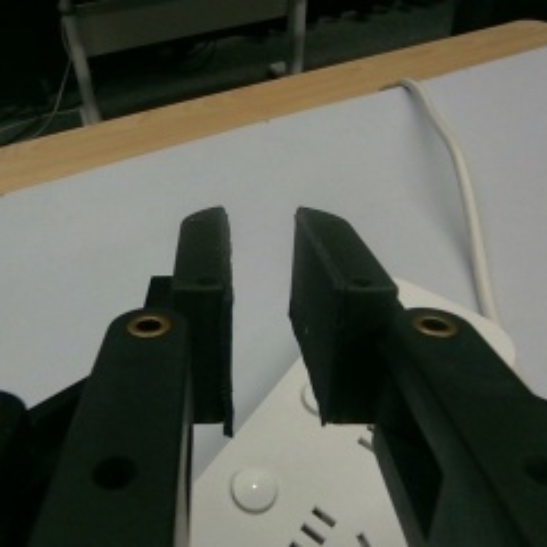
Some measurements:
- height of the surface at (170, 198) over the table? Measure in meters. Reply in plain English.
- It's 0.000 meters up.
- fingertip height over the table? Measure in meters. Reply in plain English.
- I'd estimate 0.115 meters.
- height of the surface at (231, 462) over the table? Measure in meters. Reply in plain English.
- It's 0.031 meters up.
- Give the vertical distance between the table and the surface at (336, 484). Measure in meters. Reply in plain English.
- It's 0.032 meters up.
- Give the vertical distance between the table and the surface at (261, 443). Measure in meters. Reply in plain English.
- It's 0.031 meters up.
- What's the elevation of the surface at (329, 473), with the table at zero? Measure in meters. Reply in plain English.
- Its height is 0.032 meters.
